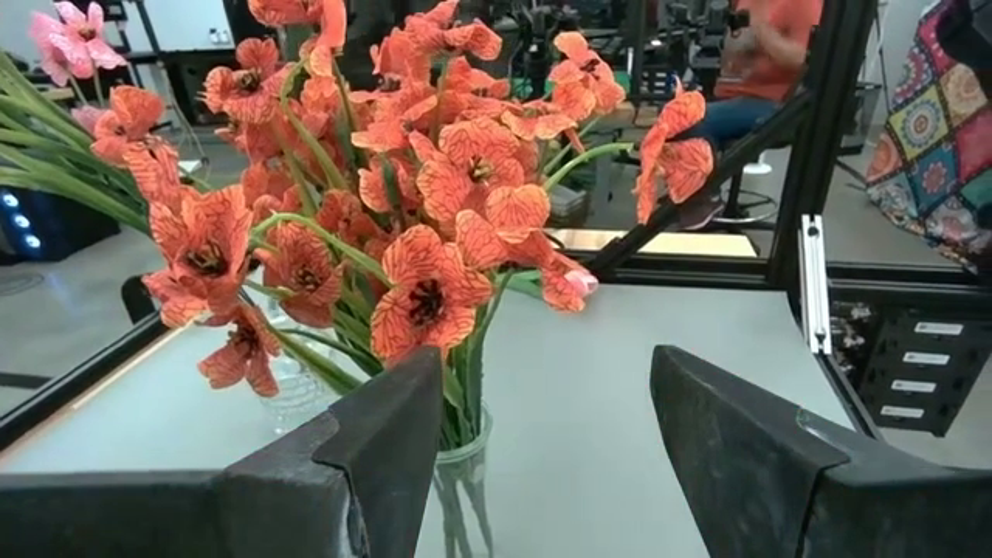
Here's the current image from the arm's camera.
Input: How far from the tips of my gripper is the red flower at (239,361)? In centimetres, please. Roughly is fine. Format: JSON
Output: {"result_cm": 10}
